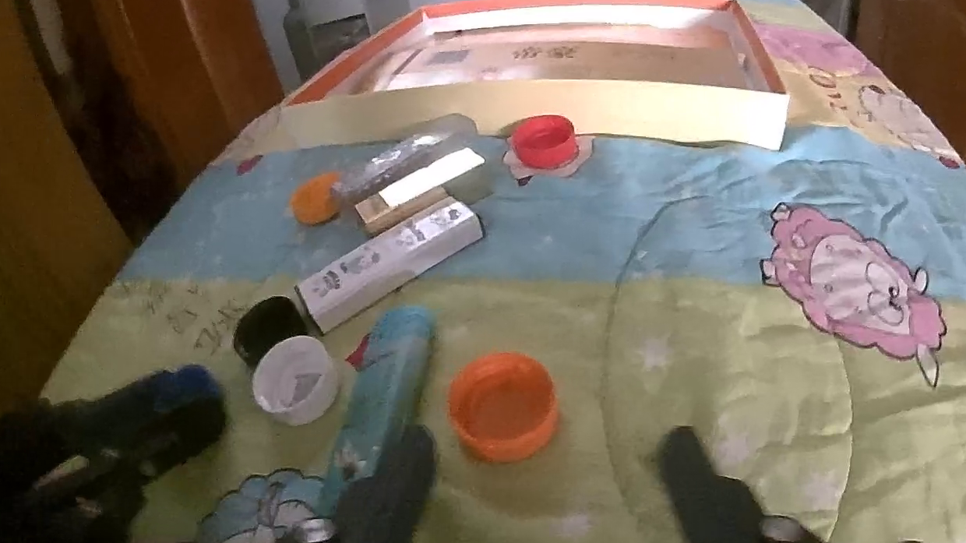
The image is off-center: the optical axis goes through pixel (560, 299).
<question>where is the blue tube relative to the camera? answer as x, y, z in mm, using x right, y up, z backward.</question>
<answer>(-50, -30, -130)</answer>
